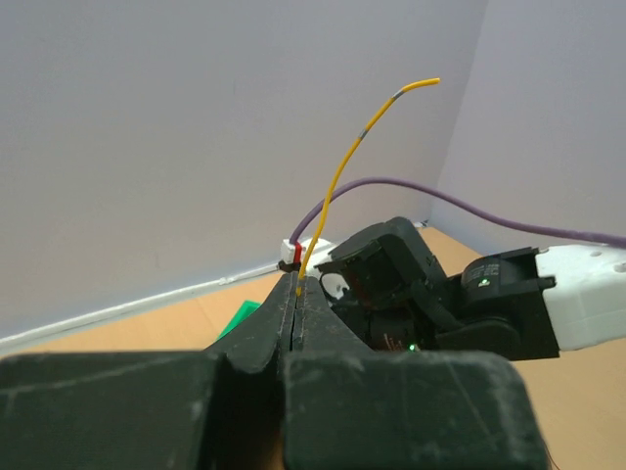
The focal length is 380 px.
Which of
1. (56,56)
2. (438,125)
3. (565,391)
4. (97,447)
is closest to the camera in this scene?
(97,447)

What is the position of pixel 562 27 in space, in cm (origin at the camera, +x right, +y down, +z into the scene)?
(42.6, -36.6, 65.3)

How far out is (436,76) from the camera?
0.759 metres

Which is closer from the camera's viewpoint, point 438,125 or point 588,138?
point 588,138

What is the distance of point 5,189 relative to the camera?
1.471 ft

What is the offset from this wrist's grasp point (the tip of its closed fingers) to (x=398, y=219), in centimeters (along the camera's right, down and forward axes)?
(7.1, -3.2, 15.1)

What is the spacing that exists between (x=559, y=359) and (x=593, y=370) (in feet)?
0.151

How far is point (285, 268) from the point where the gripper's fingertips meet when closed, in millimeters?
238

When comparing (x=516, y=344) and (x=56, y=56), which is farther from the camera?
(x=56, y=56)

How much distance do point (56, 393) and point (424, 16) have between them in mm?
787

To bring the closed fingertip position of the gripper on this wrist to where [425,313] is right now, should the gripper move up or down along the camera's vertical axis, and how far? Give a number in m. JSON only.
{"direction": "down", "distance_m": 0.039}

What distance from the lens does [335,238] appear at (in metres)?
0.825

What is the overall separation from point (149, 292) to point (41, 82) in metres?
0.333

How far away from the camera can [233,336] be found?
0.286 ft

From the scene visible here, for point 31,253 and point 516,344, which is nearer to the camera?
point 516,344

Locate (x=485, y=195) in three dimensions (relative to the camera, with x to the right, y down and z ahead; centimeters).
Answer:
(37.6, -10.0, 84.3)

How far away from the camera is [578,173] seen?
683 millimetres

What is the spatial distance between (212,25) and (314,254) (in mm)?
343

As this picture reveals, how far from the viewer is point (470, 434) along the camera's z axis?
30 mm

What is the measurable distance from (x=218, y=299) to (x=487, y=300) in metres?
0.477

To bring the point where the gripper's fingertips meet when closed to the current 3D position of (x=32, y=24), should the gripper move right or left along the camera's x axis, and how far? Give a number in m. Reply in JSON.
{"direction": "left", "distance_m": 0.288}

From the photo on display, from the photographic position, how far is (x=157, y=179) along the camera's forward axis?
21.52 inches

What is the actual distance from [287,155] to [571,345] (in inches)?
19.82

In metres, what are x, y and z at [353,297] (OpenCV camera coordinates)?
(0.031, 0.046, 0.315)

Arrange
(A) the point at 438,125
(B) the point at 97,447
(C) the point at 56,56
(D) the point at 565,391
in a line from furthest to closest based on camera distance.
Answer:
1. (A) the point at 438,125
2. (D) the point at 565,391
3. (C) the point at 56,56
4. (B) the point at 97,447

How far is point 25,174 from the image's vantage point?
1.485 ft

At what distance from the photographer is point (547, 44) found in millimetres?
678
